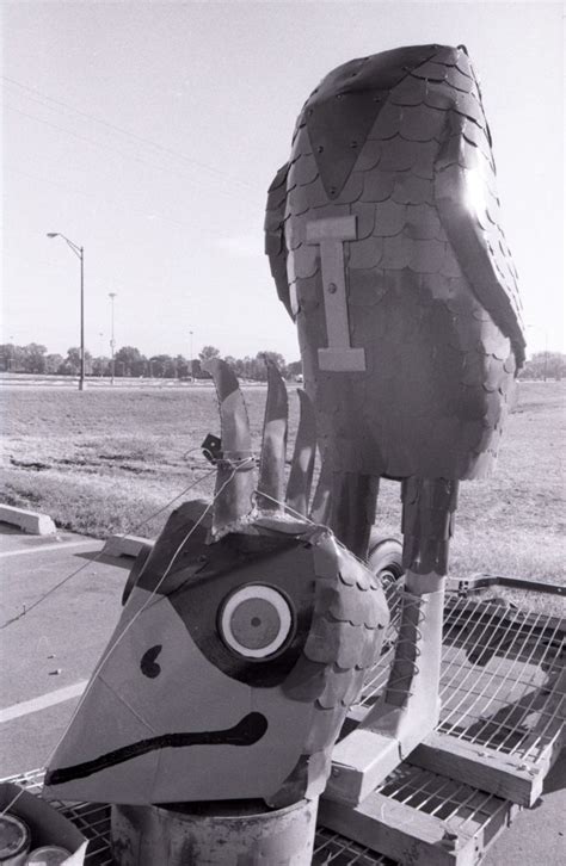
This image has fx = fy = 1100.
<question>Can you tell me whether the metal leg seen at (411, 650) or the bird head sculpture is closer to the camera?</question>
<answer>bird head sculpture</answer>
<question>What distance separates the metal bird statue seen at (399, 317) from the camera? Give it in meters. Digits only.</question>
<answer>3.31</answer>
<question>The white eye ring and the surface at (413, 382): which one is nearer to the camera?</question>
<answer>white eye ring</answer>
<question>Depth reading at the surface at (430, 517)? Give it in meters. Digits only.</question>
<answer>3.53</answer>
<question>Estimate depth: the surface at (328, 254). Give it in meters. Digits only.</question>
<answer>3.35</answer>
